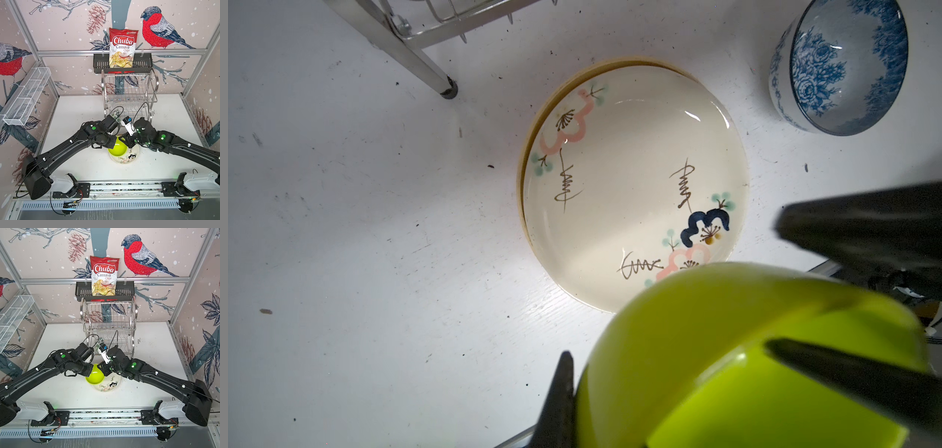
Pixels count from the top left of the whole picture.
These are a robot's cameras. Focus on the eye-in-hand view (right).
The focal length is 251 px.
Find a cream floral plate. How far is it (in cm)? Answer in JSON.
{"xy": [633, 174], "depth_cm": 22.9}
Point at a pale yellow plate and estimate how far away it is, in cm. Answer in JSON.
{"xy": [523, 163], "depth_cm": 20.1}
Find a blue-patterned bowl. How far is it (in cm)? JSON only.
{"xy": [838, 65], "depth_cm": 25.4}
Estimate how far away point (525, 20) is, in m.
0.224
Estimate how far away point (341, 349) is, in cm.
23.6
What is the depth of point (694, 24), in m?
0.246
